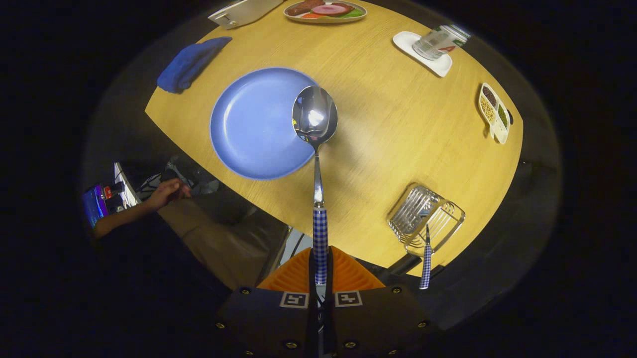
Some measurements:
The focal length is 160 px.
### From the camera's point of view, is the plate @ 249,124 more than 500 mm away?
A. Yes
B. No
B.

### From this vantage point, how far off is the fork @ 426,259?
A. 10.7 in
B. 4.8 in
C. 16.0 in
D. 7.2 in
D.

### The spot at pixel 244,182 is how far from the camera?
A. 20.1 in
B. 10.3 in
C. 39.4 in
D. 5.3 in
B.

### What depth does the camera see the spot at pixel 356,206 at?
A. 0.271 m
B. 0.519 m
A.

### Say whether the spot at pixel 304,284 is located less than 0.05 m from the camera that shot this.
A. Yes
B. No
B.

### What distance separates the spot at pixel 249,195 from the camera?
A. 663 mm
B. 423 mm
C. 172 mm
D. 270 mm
D.

